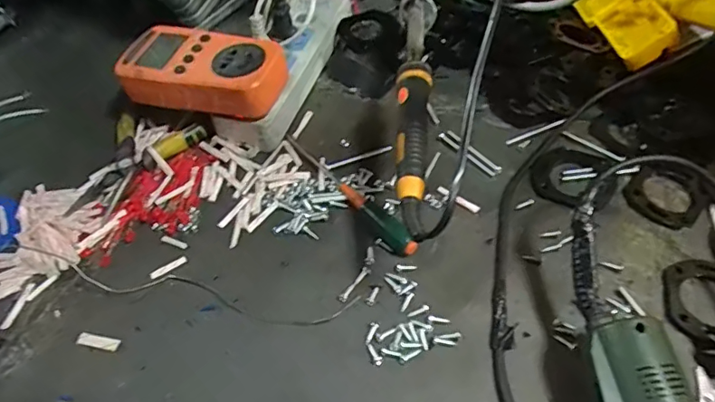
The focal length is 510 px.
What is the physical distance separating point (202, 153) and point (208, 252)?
105 millimetres

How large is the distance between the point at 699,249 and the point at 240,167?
345 mm

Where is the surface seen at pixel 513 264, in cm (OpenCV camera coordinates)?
(10.7, 4.4, 34.6)

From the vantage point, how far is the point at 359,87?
46.8cm

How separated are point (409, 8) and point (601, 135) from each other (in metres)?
0.188

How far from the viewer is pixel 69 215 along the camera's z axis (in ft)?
1.253

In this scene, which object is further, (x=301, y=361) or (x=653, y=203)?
(x=653, y=203)

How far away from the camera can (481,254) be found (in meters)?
0.355

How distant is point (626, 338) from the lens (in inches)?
10.48

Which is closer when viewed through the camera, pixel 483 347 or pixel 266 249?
pixel 483 347

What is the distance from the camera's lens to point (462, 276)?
346mm

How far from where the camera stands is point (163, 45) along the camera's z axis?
0.466m

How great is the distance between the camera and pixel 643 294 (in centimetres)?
33.1

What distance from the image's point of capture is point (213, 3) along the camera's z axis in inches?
21.60

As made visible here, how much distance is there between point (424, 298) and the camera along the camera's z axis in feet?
1.099

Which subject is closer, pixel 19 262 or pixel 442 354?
pixel 442 354

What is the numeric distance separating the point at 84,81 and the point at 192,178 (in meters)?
0.223

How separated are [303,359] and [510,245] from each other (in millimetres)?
162

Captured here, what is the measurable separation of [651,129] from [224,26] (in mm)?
437

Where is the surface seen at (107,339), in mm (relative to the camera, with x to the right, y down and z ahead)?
(-159, 88, 322)

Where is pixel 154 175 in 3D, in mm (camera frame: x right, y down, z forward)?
(-166, -21, 413)

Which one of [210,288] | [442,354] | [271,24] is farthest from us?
[271,24]

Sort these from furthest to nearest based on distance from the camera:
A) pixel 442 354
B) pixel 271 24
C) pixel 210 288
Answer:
pixel 271 24 > pixel 210 288 > pixel 442 354
